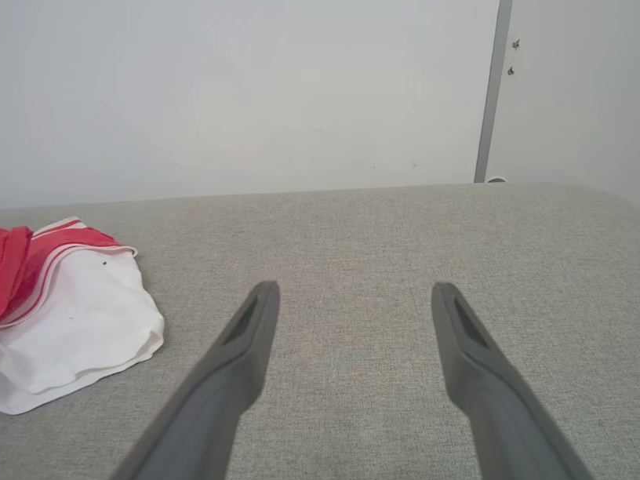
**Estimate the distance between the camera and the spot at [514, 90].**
59.6 cm.

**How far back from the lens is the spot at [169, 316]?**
27.3 cm.

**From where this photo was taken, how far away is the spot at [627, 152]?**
63.3 cm.

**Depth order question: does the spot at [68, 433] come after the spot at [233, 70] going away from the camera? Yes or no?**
No.

